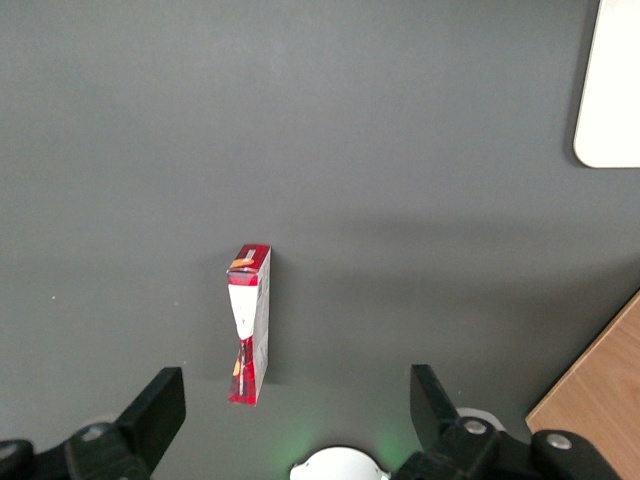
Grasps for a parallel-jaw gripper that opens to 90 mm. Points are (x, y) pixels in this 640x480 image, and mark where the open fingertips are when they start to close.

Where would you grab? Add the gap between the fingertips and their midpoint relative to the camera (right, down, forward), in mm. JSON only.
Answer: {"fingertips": [[225, 319], [273, 345]], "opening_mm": 77, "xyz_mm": [-102, 122, 540]}

